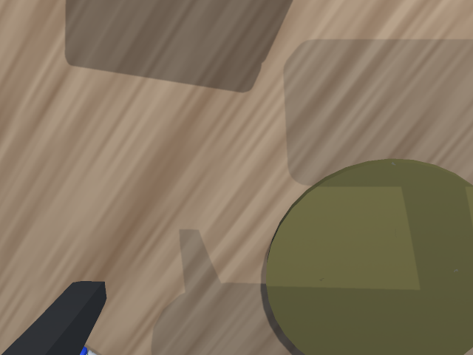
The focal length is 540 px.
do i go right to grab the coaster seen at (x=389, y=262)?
Yes.

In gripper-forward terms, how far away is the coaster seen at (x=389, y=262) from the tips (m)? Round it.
0.07

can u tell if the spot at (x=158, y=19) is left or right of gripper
left

